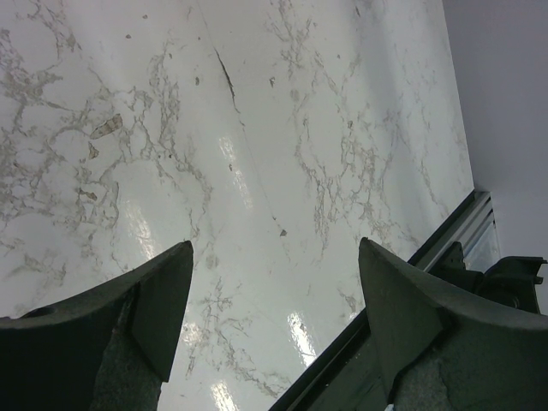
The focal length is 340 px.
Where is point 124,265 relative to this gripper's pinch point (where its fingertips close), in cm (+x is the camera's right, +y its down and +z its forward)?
(-11.2, 2.5, 9.7)

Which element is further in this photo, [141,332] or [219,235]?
[219,235]

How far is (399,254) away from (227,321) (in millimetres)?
298

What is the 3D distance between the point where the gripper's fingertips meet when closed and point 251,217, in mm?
174

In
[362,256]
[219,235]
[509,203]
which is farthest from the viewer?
[509,203]

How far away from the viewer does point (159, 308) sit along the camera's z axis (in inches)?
4.19

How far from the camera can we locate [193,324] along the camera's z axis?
0.28 m

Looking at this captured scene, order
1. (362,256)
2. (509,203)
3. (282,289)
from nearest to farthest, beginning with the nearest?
(362,256) < (282,289) < (509,203)

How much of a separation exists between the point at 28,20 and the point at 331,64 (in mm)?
295

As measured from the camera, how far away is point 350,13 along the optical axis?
42.2cm

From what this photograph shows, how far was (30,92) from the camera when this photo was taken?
0.688ft

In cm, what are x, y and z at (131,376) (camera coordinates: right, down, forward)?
(-3.8, 4.4, 8.7)

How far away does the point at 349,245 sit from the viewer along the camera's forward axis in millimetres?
420

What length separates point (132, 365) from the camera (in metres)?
0.09

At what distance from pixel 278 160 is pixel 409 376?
271mm

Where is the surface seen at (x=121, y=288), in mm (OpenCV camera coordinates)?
(-43, 22, 92)

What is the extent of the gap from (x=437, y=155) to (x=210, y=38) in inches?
17.43

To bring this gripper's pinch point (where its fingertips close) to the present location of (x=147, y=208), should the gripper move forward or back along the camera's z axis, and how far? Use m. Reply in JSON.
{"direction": "forward", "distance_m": 0.108}

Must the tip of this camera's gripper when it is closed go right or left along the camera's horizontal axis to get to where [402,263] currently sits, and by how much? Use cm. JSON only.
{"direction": "right", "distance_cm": 4.4}

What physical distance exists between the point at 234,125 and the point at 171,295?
21.9 cm

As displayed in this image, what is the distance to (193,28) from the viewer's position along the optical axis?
11.13 inches

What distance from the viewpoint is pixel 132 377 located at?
0.09 metres

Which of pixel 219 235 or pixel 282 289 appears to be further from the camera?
pixel 282 289

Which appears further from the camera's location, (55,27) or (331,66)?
(331,66)

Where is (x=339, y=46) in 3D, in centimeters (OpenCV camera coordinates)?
(7.4, -19.6, 40.8)

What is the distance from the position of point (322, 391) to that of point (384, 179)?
28.4 centimetres

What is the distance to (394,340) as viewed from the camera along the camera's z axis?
0.10 m
